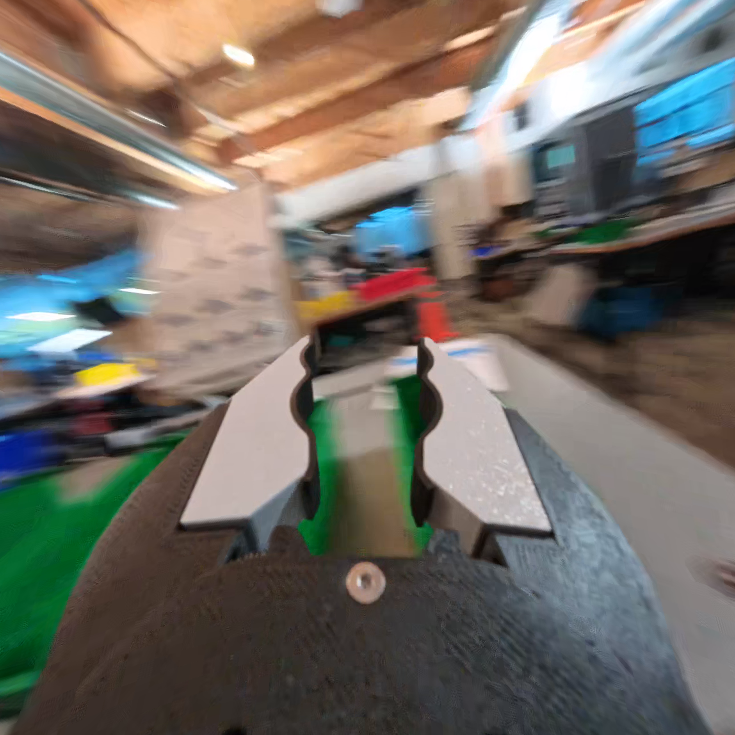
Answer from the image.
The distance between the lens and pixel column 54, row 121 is 105.0 in.
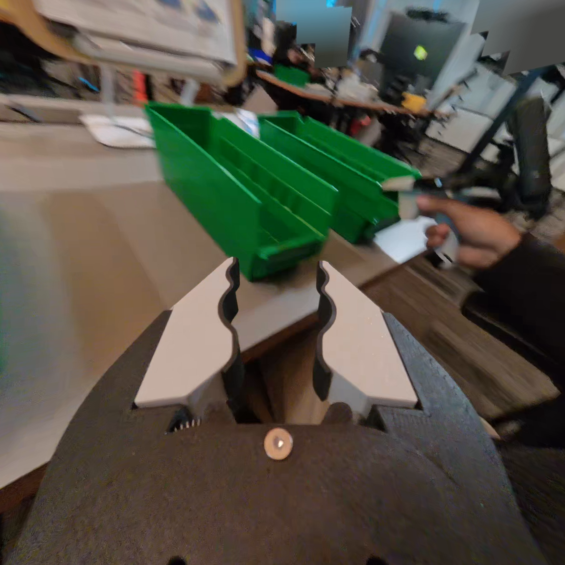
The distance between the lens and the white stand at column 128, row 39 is 14.1 in.
